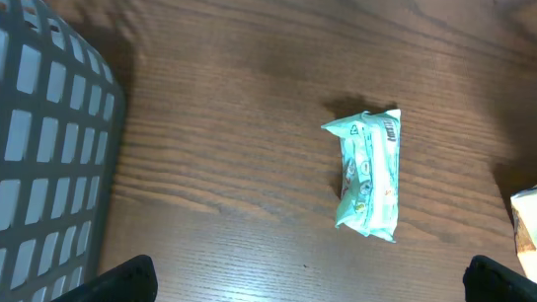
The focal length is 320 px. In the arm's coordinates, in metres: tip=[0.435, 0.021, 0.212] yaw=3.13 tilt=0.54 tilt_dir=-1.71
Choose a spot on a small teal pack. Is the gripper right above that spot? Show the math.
Small teal pack: at (367, 131)
Where the gripper would land: (288, 214)
Gap right in the image ≈ 0.066 m
Gap up in the image ≈ 0.075 m
Image right, in the arm's axes = (cos(yaw), sin(yaw)) = (cos(3.13), sin(3.13)) = (-1.000, 0.012)
Image up, in the arm's axes = (-sin(yaw), cos(yaw)) = (-0.012, -1.000)
Move = gap right × image right + gap up × image up = 0.066 × (-1.000, 0.012) + 0.075 × (-0.012, -1.000) = (-0.067, -0.074) m
New position = tip + move = (0.435, 0.021) + (-0.067, -0.074) = (0.368, -0.053) m
Distance to move = √((-0.067)² + (-0.074)²) = 0.100 m
Lined up (within 0.02 m)? 0.100 ≥ 0.02, so no
